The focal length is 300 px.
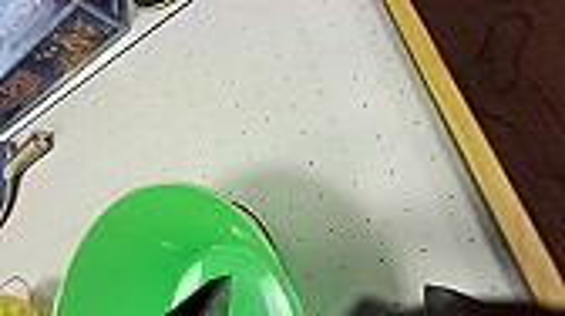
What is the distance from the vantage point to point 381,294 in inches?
7.11

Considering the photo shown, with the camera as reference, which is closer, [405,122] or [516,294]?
[516,294]

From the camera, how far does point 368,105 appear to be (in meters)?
0.21

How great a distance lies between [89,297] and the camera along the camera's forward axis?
8.43 inches

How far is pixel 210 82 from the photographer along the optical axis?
288mm

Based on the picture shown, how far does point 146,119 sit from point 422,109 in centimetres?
26.9

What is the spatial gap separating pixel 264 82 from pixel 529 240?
0.664 feet

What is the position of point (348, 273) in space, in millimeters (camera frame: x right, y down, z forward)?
(42, 74, 192)

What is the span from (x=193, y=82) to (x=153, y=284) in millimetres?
185

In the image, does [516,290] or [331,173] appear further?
[331,173]

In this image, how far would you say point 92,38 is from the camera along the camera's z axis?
37.5 centimetres

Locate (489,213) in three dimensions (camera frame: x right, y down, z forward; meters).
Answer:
(0.112, 0.030, 0.163)

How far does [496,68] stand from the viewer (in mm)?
836

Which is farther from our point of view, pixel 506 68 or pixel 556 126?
pixel 506 68

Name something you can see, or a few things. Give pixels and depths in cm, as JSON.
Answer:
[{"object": "green bowl", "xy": [179, 257], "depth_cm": 23.9}]

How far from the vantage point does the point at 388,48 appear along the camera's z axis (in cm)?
21.0

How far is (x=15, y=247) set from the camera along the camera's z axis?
397mm

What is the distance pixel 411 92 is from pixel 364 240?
0.10 m
